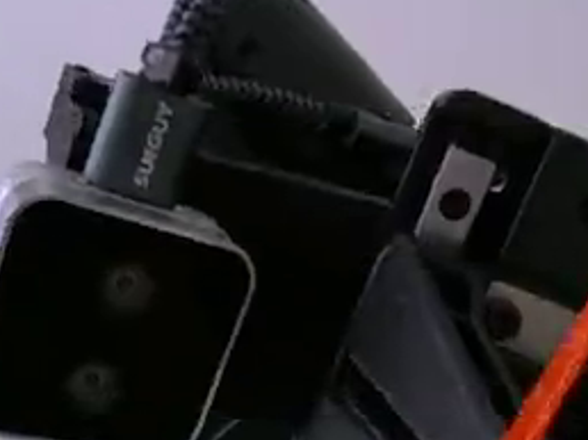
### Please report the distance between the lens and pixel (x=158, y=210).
Looks like 6.1 inches.

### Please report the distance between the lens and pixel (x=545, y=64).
Looks like 33.9 inches.

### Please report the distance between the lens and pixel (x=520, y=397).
Looks like 4.7 inches.

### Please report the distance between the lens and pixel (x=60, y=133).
Looks like 6.7 inches.

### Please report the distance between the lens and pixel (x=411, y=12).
Looks like 34.0 inches.

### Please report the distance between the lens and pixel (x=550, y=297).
Looks like 6.1 inches.

